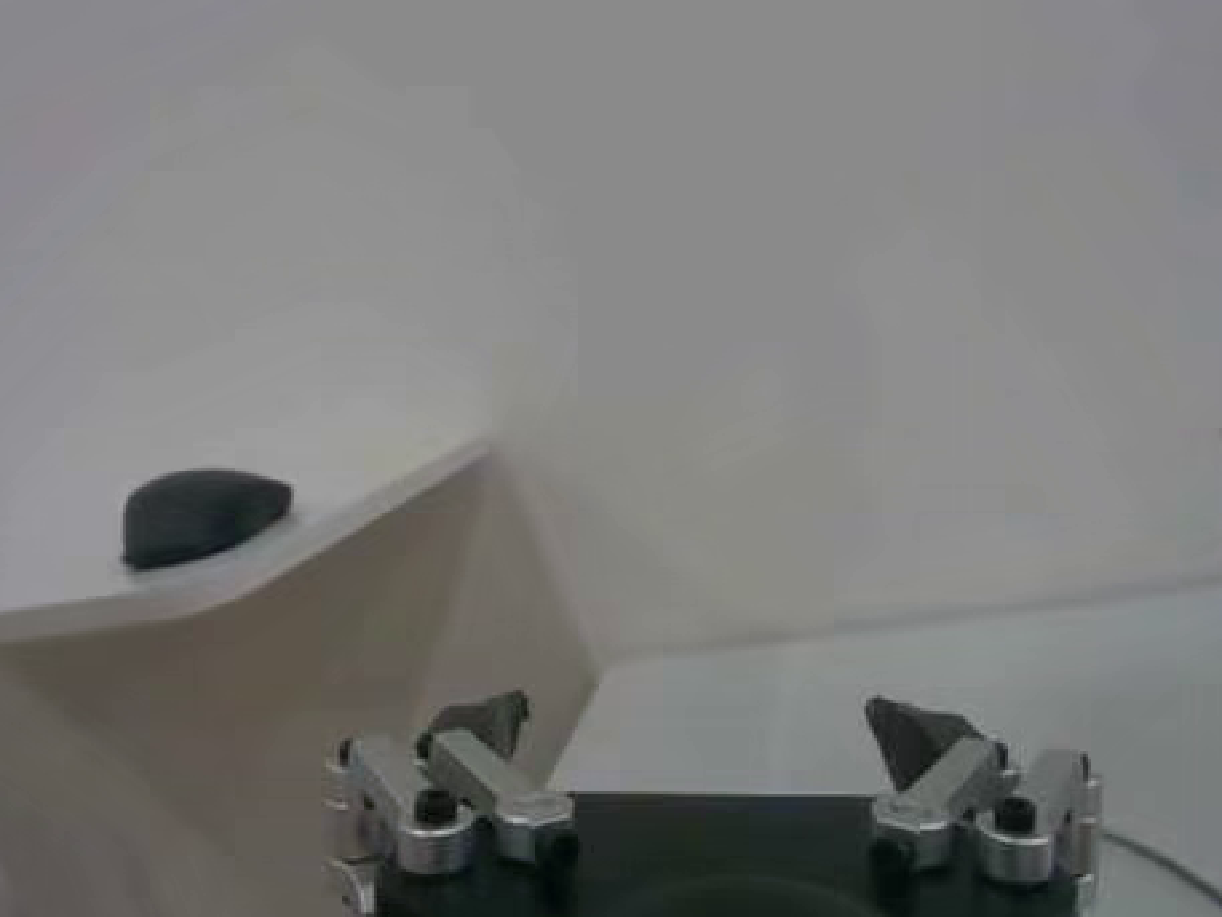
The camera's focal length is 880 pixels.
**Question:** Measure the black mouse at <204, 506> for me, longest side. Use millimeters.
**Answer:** 90mm

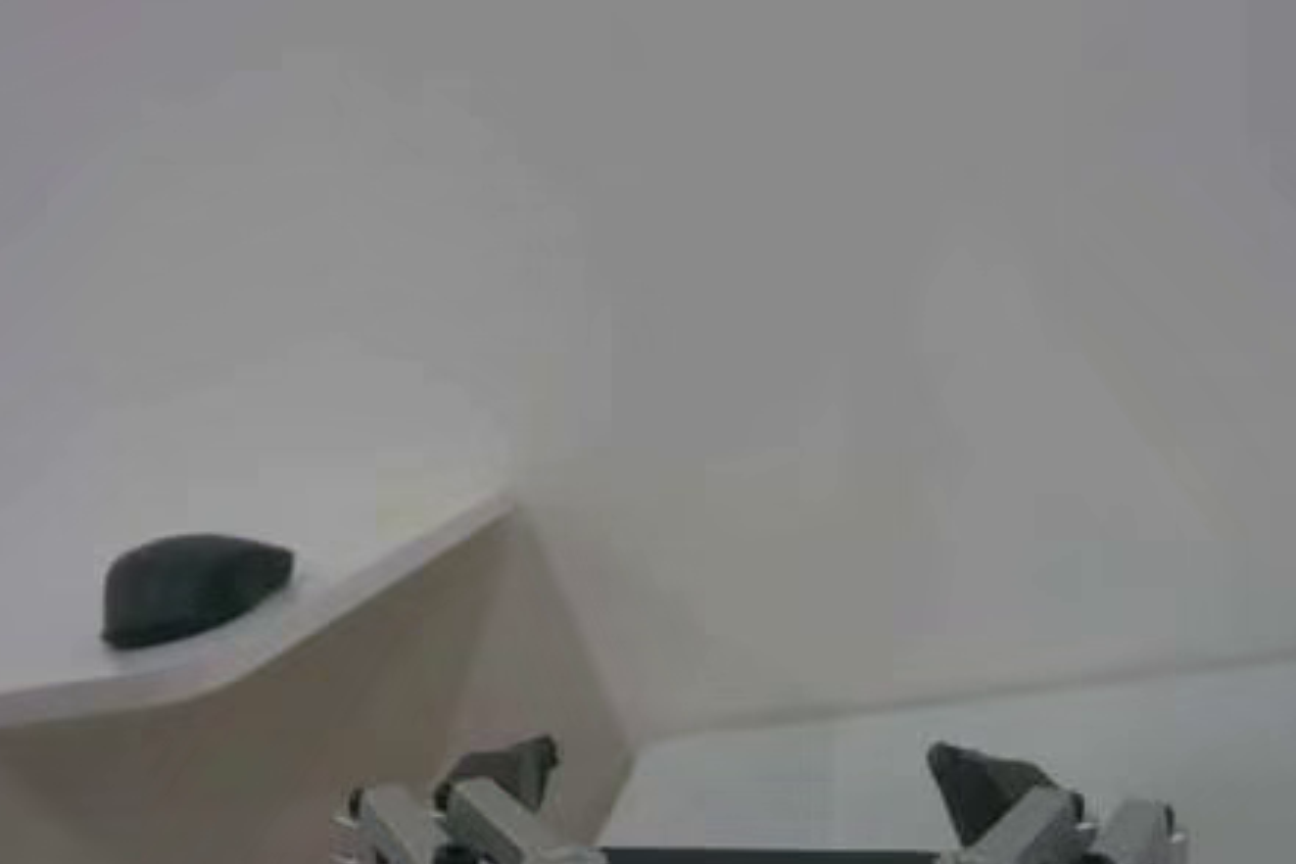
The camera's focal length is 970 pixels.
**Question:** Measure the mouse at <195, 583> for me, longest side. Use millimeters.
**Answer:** 89mm

